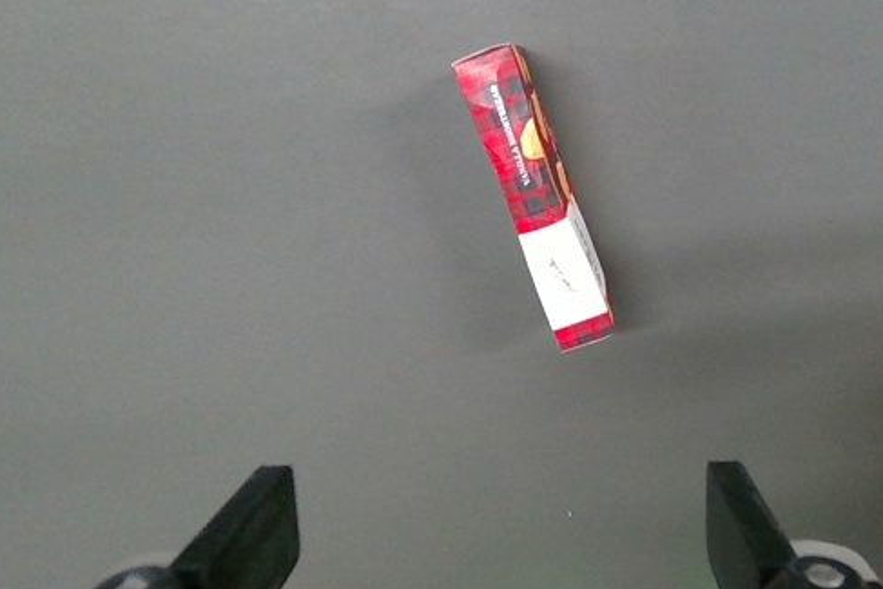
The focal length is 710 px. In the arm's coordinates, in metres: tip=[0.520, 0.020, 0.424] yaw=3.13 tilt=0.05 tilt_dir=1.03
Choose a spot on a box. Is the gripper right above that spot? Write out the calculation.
Box: pixel (495, 82)
Where the gripper would land: (538, 220)
Gap right in the picture ≈ -0.026 m
Gap up in the picture ≈ 0.092 m
Picture right, in the arm's axes = (cos(yaw), sin(yaw)) = (cos(3.13), sin(3.13)) = (-1.000, 0.012)
Picture up, in the arm's axes = (-sin(yaw), cos(yaw)) = (-0.012, -1.000)
Move = gap right · picture right + gap up · picture up = -0.026 · (-1.000, 0.012) + 0.092 · (-0.012, -1.000) = (0.025, -0.092) m
Target = tip + move = (0.520, 0.020) + (0.025, -0.092) = (0.545, -0.072) m
Length of the move = √(0.025² + (-0.092)²) = 0.095 m
Lined up (within 0.02 m)? 0.095 ≥ 0.02, so no
